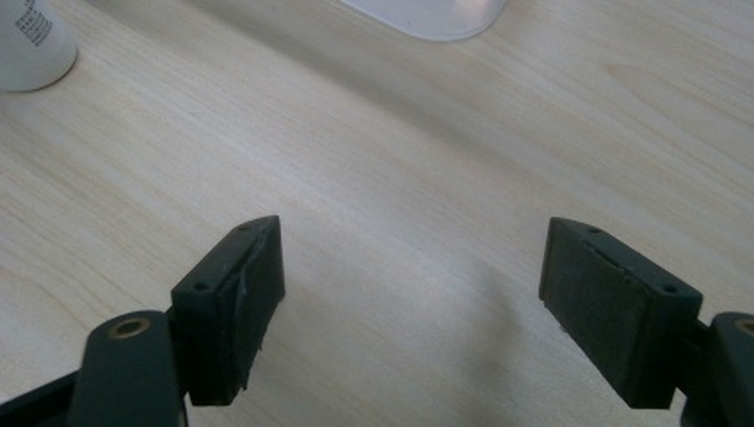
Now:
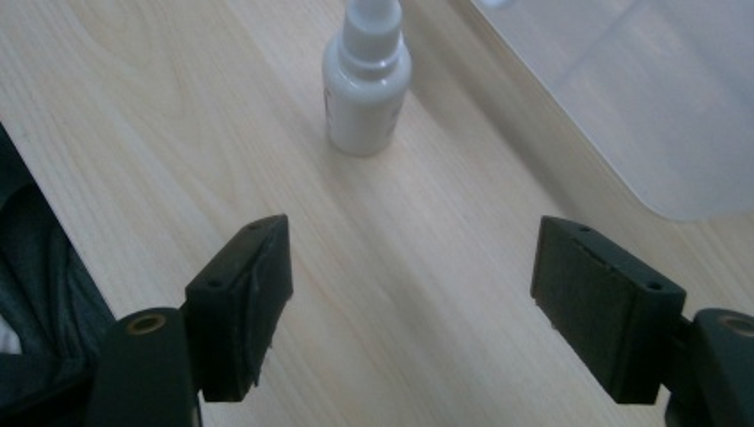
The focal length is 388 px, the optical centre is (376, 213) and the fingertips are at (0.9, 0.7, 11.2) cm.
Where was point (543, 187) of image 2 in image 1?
[304, 64]
